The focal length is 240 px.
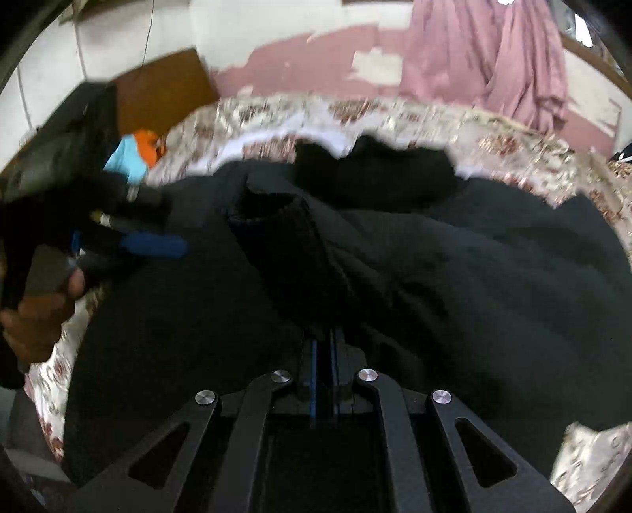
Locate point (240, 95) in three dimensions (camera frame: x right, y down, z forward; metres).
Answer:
(-0.451, -1.009, 1.115)

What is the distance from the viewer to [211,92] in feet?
3.497

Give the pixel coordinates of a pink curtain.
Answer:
[494,59]

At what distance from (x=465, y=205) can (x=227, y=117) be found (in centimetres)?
106.9

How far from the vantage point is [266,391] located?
0.070 meters

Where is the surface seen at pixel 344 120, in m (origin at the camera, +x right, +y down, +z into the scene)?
(0.078, -0.424, 0.611)

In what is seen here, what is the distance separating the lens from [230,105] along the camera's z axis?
93.0 centimetres

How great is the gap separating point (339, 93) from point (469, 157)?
75.9 cm

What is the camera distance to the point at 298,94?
777 millimetres

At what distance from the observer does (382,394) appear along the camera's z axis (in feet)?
0.221

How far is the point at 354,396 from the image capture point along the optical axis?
2.86 inches

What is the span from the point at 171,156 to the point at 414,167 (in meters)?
0.947

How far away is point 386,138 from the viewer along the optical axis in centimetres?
52.7

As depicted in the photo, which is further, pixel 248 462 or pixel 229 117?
pixel 229 117

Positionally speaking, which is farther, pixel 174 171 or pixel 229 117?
pixel 229 117

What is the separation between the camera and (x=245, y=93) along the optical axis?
109.3 cm

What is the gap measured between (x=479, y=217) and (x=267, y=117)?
0.823 metres

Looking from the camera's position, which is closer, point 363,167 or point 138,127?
point 363,167
